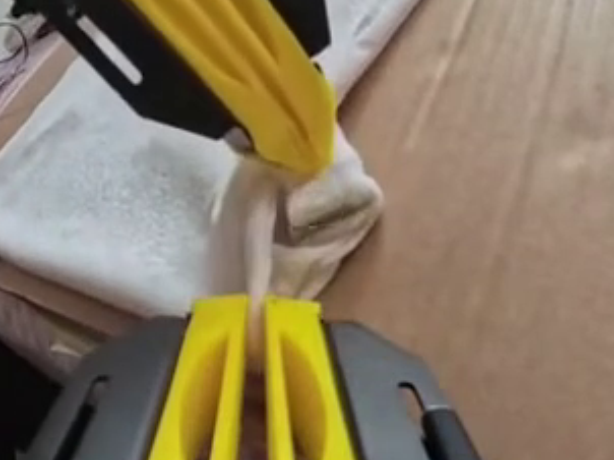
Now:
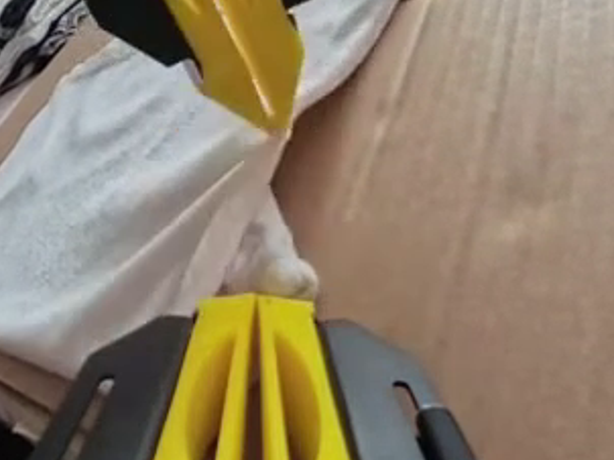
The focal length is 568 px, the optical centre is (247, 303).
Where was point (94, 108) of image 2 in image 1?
hidden
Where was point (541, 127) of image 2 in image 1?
[601, 70]
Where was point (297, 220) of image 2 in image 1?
[363, 144]
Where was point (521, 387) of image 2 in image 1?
[578, 304]
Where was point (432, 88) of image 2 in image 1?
[493, 31]
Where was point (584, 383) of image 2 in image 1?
out of view
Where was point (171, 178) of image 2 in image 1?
hidden
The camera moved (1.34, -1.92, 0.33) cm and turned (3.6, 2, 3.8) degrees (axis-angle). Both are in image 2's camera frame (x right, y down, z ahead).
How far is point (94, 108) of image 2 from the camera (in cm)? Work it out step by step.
Same point in image 1: hidden, so can't triangulate
Depth by eye ≈ 53.7 cm
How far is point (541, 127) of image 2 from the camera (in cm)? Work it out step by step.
Same point in image 1: (601, 70)
Lens distortion: too large to triangulate
Depth by eye ≈ 17.9 cm
